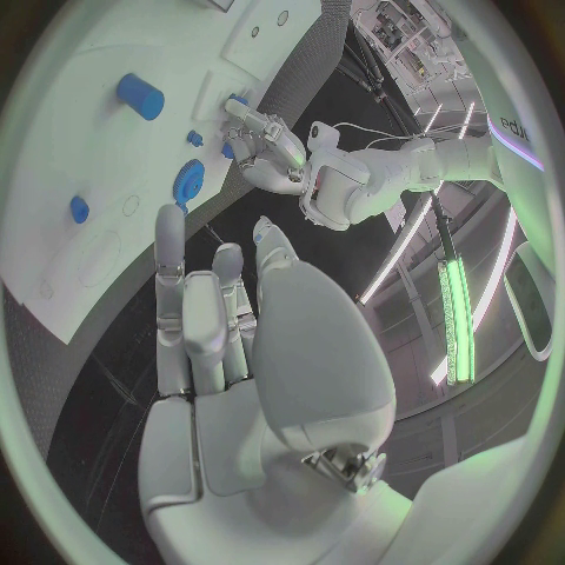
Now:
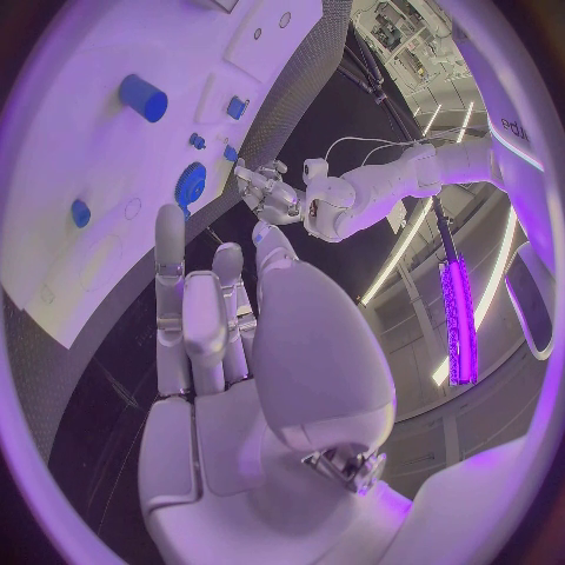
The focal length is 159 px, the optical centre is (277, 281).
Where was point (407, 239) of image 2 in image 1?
[407, 239]
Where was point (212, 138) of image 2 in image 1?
[210, 135]
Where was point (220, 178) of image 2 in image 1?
[219, 175]
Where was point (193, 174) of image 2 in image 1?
[191, 171]
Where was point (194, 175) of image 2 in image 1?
[192, 173]
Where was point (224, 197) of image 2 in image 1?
[222, 194]
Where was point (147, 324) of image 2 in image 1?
[146, 321]
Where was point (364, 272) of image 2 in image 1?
[363, 271]
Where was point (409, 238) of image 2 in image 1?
[408, 237]
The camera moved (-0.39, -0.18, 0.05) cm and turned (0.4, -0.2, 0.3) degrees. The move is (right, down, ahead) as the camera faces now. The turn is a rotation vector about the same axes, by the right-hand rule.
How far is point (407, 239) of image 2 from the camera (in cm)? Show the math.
In image 1: (407, 239)
Lens distortion: too large to triangulate
Depth by eye ≈ 197.8 cm
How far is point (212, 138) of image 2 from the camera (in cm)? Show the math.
In image 1: (210, 135)
Lens distortion: too large to triangulate
Depth by eye ≈ 19.5 cm
